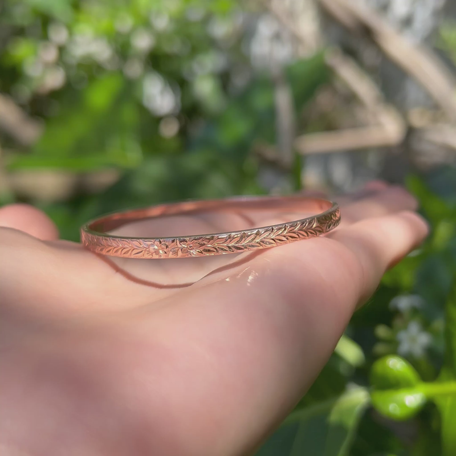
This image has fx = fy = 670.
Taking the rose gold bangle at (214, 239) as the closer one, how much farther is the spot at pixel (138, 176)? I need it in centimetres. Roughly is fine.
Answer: 10 centimeters
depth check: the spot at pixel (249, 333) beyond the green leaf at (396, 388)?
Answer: Nope
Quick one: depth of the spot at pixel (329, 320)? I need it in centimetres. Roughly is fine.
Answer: 14 centimeters
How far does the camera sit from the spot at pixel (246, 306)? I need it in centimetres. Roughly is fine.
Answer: 14 centimeters
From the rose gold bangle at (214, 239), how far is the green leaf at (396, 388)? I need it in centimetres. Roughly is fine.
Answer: 7 centimeters
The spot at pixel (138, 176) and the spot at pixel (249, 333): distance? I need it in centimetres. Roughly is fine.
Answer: 16 centimeters
